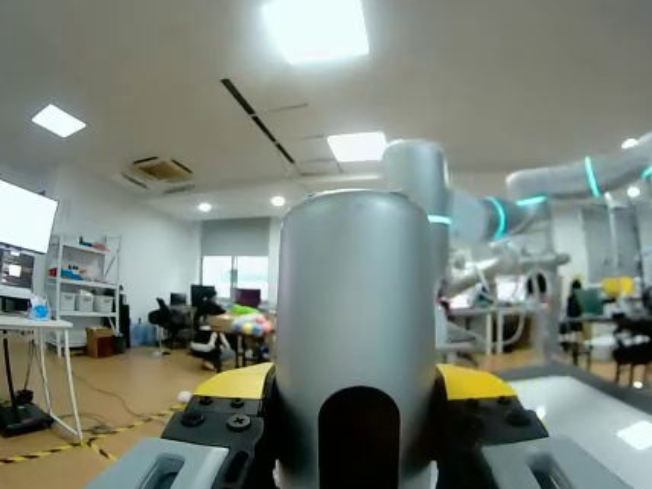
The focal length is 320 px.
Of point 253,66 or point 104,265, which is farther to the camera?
point 104,265

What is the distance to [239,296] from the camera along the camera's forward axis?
5.293 m

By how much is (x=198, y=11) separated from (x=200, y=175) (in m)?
2.886

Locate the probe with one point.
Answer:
[341, 372]

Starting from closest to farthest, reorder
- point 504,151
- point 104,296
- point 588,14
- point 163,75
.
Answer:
point 588,14 → point 163,75 → point 504,151 → point 104,296

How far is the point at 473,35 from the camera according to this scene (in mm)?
1687

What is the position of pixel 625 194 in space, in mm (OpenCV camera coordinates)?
(4615, -730, 3357)

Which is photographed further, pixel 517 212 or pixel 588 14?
pixel 588 14

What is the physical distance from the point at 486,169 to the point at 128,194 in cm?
537.8

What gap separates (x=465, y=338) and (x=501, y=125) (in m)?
2.334

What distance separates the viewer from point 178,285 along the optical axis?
5482 mm

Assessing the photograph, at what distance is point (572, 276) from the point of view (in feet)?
12.754

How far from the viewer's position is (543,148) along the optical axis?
9.999 ft

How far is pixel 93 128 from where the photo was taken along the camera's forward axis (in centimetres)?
267.5

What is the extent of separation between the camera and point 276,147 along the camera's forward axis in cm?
347.3

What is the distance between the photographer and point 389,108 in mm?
2695

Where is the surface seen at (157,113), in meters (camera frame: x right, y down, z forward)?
(-1.647, -1.215, 2.612)

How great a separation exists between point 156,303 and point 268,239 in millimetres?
2321
